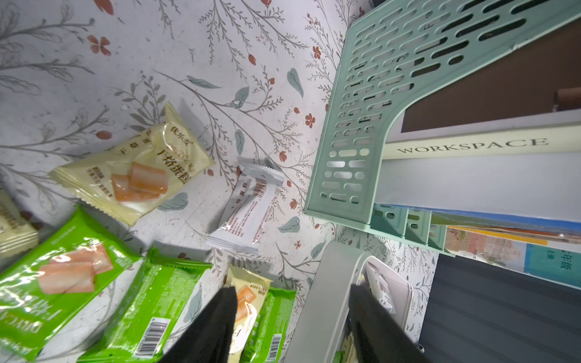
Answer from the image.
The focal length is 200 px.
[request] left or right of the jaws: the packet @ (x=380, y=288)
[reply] Right
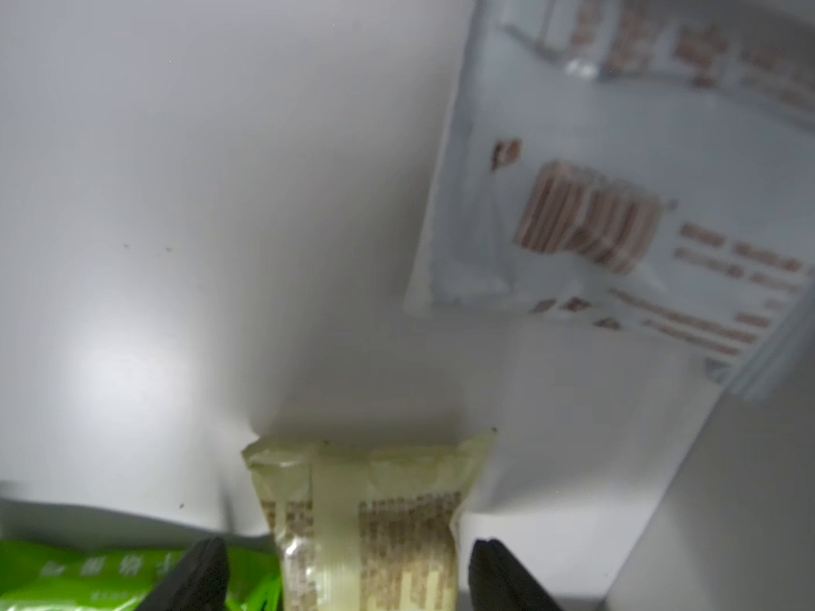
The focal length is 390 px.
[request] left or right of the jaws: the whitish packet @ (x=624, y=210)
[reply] Right
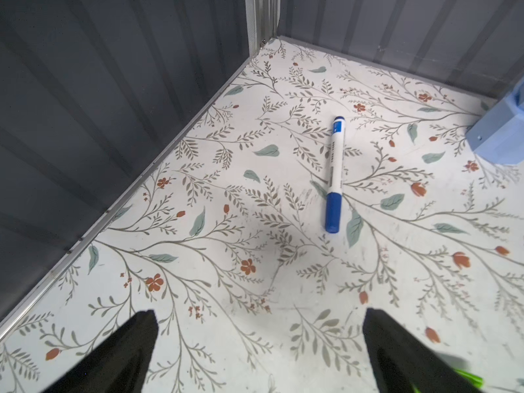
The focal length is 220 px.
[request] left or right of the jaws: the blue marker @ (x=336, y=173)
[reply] Right
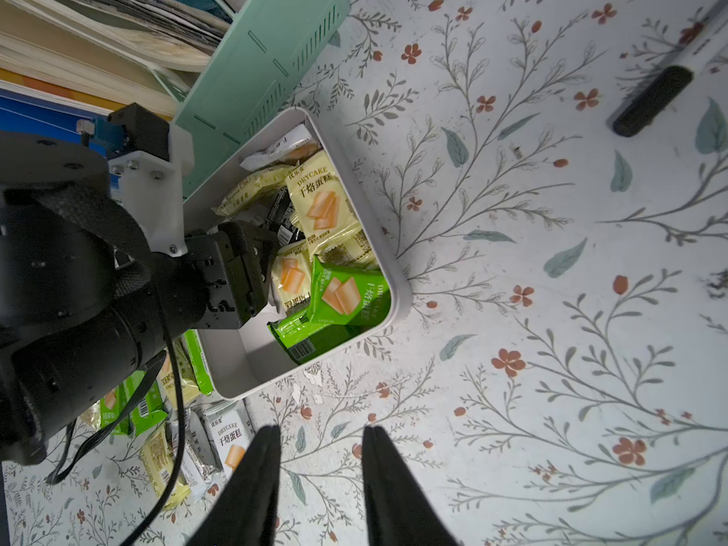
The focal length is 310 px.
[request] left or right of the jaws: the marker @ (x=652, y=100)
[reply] Right
